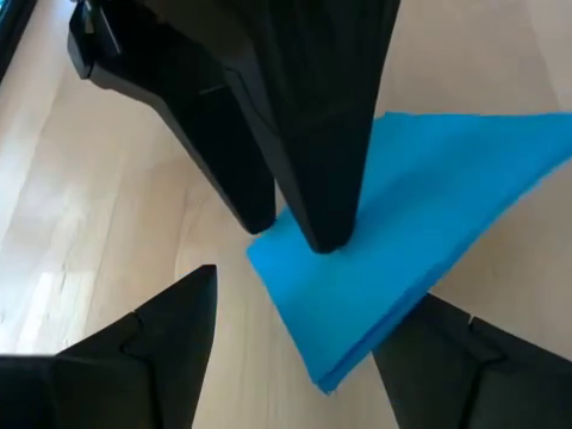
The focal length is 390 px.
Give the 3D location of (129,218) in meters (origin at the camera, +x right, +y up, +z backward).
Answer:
(-0.077, -0.002, -0.184)

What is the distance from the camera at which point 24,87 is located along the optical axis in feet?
0.997

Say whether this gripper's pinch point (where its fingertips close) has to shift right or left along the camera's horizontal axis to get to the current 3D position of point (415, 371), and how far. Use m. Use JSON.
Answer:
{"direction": "right", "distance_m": 0.025}

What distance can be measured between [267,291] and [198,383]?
4.5 centimetres

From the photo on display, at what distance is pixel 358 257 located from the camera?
0.106 metres

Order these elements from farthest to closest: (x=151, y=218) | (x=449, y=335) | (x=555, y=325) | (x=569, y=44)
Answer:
(x=151, y=218) → (x=569, y=44) → (x=555, y=325) → (x=449, y=335)

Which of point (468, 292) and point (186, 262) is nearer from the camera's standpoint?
point (468, 292)

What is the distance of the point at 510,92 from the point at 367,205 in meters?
0.066

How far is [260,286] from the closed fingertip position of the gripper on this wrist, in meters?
0.033

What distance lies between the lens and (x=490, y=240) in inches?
4.64

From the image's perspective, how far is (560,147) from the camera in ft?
0.315

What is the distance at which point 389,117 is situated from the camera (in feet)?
0.479

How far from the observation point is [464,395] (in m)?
0.065

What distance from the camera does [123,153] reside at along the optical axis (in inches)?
8.22

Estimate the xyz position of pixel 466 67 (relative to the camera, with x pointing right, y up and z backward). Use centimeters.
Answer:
(6.5, 5.3, -14.5)

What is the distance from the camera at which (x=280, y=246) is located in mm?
135

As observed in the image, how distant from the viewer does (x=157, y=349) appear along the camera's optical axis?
59 millimetres

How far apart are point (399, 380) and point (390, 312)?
0.015 m

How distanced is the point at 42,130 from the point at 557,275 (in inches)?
11.76

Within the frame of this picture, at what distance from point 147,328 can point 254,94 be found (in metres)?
0.051

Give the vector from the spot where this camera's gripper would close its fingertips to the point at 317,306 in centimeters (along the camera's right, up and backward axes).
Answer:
(0.7, -0.5, 0.4)

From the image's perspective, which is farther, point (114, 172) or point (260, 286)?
point (114, 172)

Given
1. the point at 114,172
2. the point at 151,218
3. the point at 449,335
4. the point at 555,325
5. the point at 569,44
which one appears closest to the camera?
the point at 449,335

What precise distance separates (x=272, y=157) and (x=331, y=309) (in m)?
0.042

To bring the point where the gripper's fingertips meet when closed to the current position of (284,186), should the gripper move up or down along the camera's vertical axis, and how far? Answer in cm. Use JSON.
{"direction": "up", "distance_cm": 2.7}

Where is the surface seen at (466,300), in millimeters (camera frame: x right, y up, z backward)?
(51, -25, -113)

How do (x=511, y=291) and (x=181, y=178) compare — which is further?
(x=181, y=178)
